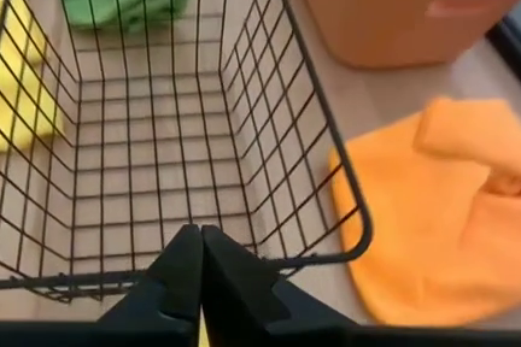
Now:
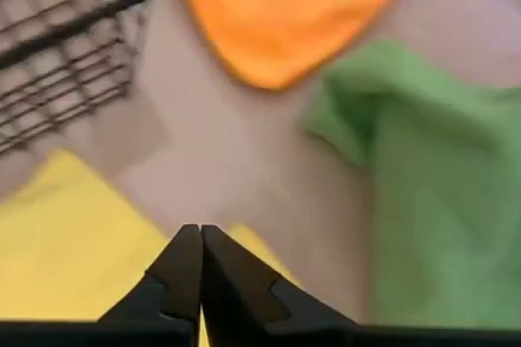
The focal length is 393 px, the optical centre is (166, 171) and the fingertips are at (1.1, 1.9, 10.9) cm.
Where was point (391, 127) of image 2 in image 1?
out of view
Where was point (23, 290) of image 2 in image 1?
out of view
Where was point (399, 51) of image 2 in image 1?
out of view
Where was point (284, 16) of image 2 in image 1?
[426, 270]
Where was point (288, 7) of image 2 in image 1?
[432, 264]
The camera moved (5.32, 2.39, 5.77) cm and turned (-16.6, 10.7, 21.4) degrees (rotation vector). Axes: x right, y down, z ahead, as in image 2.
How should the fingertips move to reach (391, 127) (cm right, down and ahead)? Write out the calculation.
In image 1: out of view, so can't triangulate
Depth ≈ 20.7 cm
Right of the camera ≈ 12.0 cm
Down from the camera ≈ -2.4 cm
From the fingertips = (right, down, depth) − fingertips = (12.0, -2.4, 20.7) − (1.1, 1.9, 10.9) = (10.9, -4.3, 9.8) cm
Between the fingers? no
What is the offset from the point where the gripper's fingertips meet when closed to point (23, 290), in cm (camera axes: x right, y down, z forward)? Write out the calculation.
In image 1: out of view, so can't triangulate
Depth ≈ 21.2 cm
Right of the camera = (x − centre x) × depth ÷ focal length = (23 − 166) × 21.2 ÷ 393 = -7.7 cm
Down from the camera = (y − centre y) × depth ÷ focal length = (290 − 171) × 21.2 ÷ 393 = 6.4 cm
From the fingertips = (right, down, depth) − fingertips = (-7.7, 6.4, 21.2) − (1.1, 1.9, 10.9) = (-8.8, 4.5, 10.3) cm
Between the fingers? no
